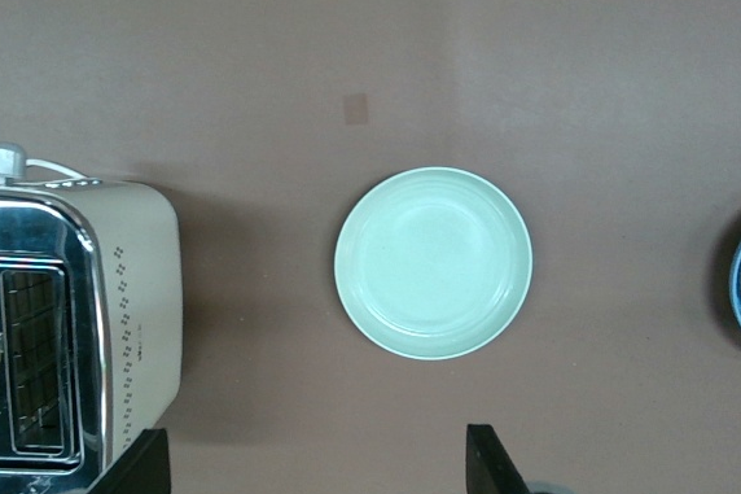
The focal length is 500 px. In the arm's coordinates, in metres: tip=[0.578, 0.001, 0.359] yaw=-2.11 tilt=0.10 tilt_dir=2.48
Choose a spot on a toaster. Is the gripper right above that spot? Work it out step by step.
Toaster: at (58, 271)
Going straight down, the gripper lands at: (346, 245)
Offset right in the image ~ -0.194 m
Offset up in the image ~ 0.015 m (as if seen from straight overhead; perspective puts the point's pixel below the landing spot)
Image right, in the arm's axes = (cos(yaw), sin(yaw)) = (cos(-2.11), sin(-2.11)) = (-0.513, -0.858)
Image up, in the arm's axes = (-sin(yaw), cos(yaw)) = (0.858, -0.513)
Move = offset right * image right + offset up * image up = -0.194 * (-0.513, -0.858) + 0.015 * (0.858, -0.513) = (0.112, 0.159) m
Target = tip + move = (0.578, 0.001) + (0.112, 0.159) = (0.690, 0.160) m
Distance to move = sqrt(0.112**2 + 0.159**2) = 0.194 m
Lined up (within 0.02 m)? 0.194 >= 0.02, so no
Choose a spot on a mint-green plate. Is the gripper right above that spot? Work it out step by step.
Mint-green plate: at (433, 258)
Going straight down, the gripper lands at: (346, 245)
Offset right in the image ~ 0.089 m
Offset up in the image ~ -0.017 m
Image right, in the arm's axes = (cos(yaw), sin(yaw)) = (cos(-2.11), sin(-2.11)) = (-0.513, -0.858)
Image up, in the arm's axes = (-sin(yaw), cos(yaw)) = (0.858, -0.513)
Move = offset right * image right + offset up * image up = 0.089 * (-0.513, -0.858) + (-0.017) * (0.858, -0.513) = (-0.060, -0.068) m
Target = tip + move = (0.578, 0.001) + (-0.060, -0.068) = (0.518, -0.067) m
Distance to move = sqrt((-0.060)**2 + (-0.068)**2) = 0.091 m
Lined up (within 0.02 m)? 0.091 >= 0.02, so no
